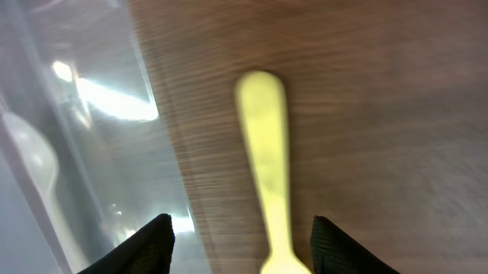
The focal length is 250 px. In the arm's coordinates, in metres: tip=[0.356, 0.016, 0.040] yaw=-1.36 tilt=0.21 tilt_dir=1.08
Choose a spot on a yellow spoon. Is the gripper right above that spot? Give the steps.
Yellow spoon: pixel (261, 106)
Where the gripper would land: (256, 171)
Offset right in the image ≈ 0.002 m
Offset up in the image ≈ 0.038 m
Image right, in the arm's axes = (cos(yaw), sin(yaw)) = (cos(-1.36), sin(-1.36)) = (0.209, -0.978)
Image up, in the arm's axes = (-sin(yaw), cos(yaw)) = (0.978, 0.209)
Move = offset right × image right + offset up × image up = 0.002 × (0.209, -0.978) + 0.038 × (0.978, 0.209) = (0.038, 0.006) m
Target = tip + move = (0.356, 0.016) + (0.038, 0.006) = (0.394, 0.022) m
Length of the move = √(0.038² + 0.006²) = 0.038 m
Lined up (within 0.02 m)? 0.038 ≥ 0.02, so no
